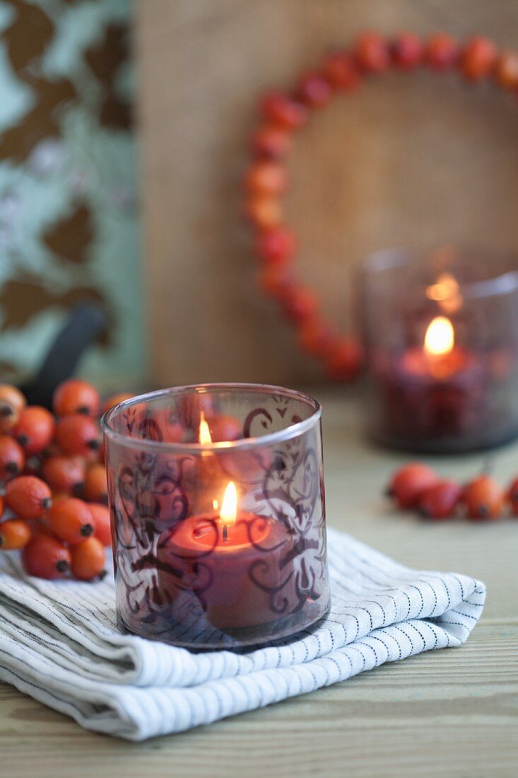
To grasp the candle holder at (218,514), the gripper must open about 83mm.
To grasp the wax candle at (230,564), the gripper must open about 47mm.
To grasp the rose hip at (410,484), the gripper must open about 14mm.
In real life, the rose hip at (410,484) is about 20mm long.
